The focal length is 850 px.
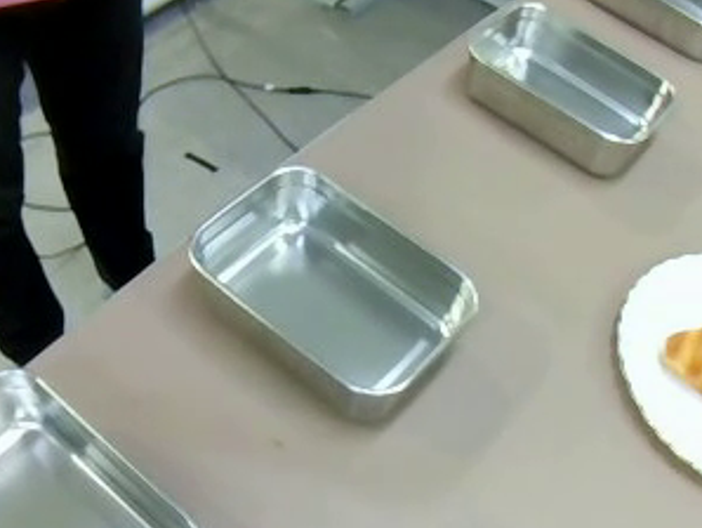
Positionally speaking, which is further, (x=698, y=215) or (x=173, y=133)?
(x=173, y=133)

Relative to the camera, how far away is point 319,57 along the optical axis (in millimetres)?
2203

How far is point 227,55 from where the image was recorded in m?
2.168

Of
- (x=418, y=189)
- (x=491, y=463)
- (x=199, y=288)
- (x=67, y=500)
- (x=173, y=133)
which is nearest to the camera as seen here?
(x=67, y=500)

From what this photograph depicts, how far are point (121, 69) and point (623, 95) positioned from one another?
68.4 centimetres

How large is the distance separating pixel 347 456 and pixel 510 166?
0.323 meters

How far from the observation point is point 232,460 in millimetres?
546

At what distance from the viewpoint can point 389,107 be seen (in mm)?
775

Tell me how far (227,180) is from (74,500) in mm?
1430

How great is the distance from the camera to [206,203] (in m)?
1.856

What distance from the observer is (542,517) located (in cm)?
54.8

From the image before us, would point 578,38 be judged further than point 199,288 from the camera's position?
Yes

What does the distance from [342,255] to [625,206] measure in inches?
10.77

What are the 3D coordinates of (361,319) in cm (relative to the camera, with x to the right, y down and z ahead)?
(0.8, 4.0, 62.0)

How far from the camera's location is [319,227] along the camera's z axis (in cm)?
64.5

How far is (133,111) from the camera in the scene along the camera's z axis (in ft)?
4.093

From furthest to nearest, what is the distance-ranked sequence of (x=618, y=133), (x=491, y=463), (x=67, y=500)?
1. (x=618, y=133)
2. (x=491, y=463)
3. (x=67, y=500)

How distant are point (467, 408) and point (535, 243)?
6.83 inches

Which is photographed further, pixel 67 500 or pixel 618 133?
pixel 618 133

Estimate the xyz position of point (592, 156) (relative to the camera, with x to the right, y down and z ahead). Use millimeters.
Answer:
(214, -98, 737)

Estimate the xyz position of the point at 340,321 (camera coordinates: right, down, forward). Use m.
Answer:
(-0.008, 0.042, 0.617)

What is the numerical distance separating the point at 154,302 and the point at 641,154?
477 mm

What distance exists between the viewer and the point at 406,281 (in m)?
0.624
